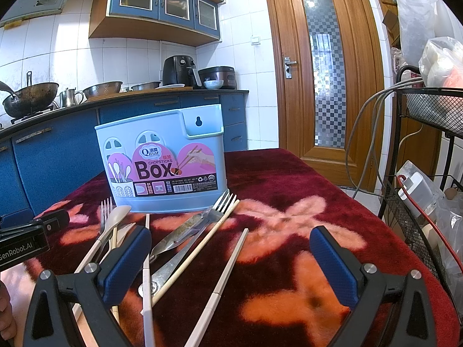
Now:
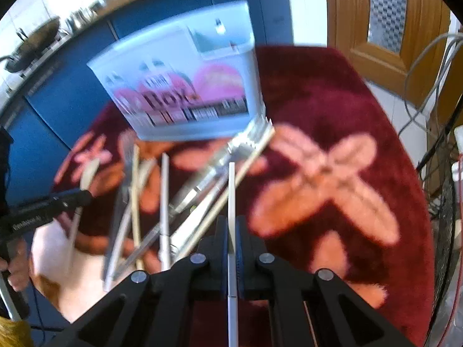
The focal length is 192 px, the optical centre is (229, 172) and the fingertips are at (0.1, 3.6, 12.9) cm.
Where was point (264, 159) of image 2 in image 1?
[233, 219]
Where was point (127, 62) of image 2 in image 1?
[129, 131]
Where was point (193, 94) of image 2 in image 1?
[176, 168]
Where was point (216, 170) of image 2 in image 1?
[192, 229]
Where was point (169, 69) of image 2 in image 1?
[161, 142]
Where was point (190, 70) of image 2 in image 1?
[177, 146]
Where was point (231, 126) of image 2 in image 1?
[203, 202]
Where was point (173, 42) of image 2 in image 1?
[169, 121]
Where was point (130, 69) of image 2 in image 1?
[130, 137]
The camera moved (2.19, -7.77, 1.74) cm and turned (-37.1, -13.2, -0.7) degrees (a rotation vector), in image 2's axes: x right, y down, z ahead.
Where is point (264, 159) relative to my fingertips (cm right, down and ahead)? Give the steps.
In image 1: (233, 219)
Lens distortion: small
Corrected for the turn = (233, 219) rotated by (37.1, 13.2, 0.7) degrees = (282, 88)
Parallax in y = 88 - 159 = -71 px
Pixels from centre = 88 - 172 = -84 px
Depth = (focal length × move down - pixels from centre × move ahead) / parallax = (192 × (-7.77) - (-84) × 1.74) / (-71) = (-1491.84 - (-146.16)) / (-71) = -1345.68 / (-71) = 19.0 cm
Right of the camera = (x - centre x) × depth / focal length = (264 - 229) × 19.0 / 192 = 3.5 cm
Down from the camera = (y - centre y) × depth / focal length = (159 - 172) × 19.0 / 192 = -1.3 cm
From the fingertips = (right, down, depth) - fingertips = (3.5, -1.3, 19.0) - (0.1, 3.6, 12.9) = (3.4, -4.9, 6.1) cm
Between the fingers? no
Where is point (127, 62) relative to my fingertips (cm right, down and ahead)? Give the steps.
In image 1: (129, 131)
Lens distortion: too large to triangulate
Depth ≈ 15.5 cm
Right of the camera ≈ -10.6 cm
Down from the camera ≈ -11.5 cm
From the fingertips = (right, down, depth) - fingertips = (-10.6, -11.5, 15.5) - (0.1, 3.6, 12.9) = (-10.7, -15.1, 2.6) cm
Between the fingers? no
